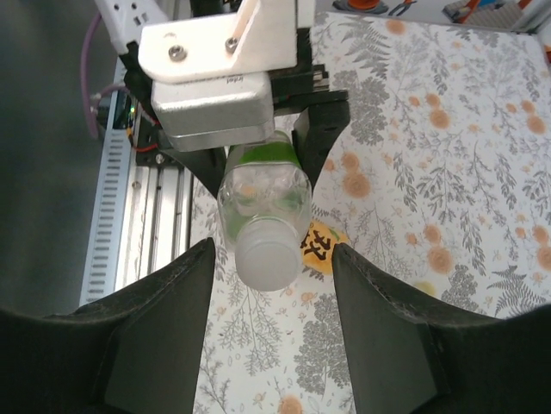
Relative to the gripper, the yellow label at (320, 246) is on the right.
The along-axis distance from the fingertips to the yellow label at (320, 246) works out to sixteen centimetres.
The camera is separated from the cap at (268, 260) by fifteen centimetres.
